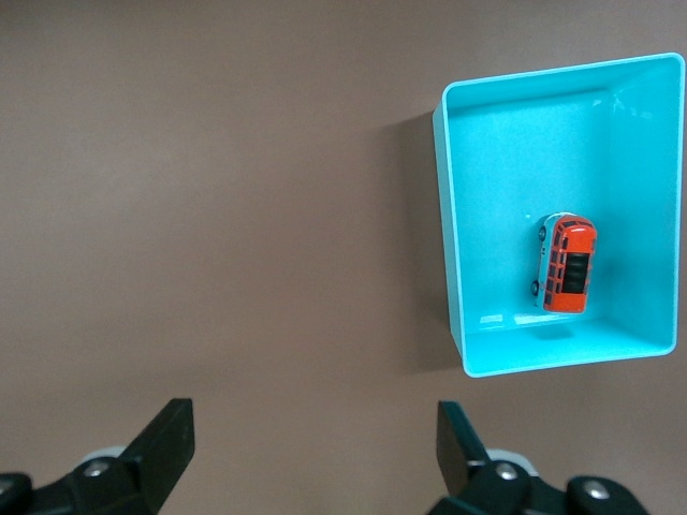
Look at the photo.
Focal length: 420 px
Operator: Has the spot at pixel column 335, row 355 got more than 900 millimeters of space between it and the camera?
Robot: No.
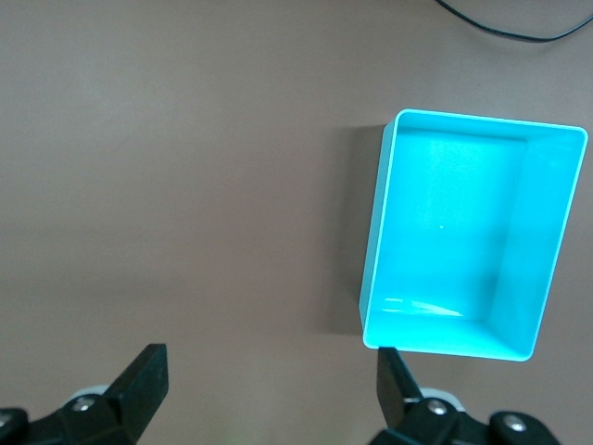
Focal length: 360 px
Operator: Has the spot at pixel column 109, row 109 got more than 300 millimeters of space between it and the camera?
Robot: Yes.
